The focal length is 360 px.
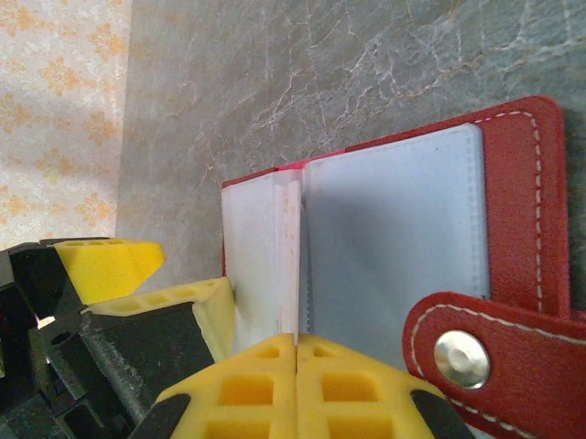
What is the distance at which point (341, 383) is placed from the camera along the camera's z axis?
0.072 metres

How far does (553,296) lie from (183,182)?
0.262 metres

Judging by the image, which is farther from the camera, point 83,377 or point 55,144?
point 55,144

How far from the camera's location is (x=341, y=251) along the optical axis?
0.363ft

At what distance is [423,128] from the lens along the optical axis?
0.290ft

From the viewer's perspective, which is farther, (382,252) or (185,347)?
(185,347)

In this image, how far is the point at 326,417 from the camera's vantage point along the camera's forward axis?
0.057 metres

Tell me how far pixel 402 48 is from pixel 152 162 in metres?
0.341

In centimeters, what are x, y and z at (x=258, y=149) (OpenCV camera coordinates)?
(-1.9, -3.3, 17.8)

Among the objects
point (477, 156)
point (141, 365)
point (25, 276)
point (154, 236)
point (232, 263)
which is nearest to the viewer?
point (477, 156)

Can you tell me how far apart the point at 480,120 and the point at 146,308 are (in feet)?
0.399

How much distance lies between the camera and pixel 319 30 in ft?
0.457

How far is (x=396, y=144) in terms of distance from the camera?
0.093m

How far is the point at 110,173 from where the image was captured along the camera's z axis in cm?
63.1

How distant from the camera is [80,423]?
4.69 inches

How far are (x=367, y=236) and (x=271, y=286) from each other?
53 mm

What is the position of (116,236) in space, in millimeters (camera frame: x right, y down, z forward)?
(-308, 34, 609)
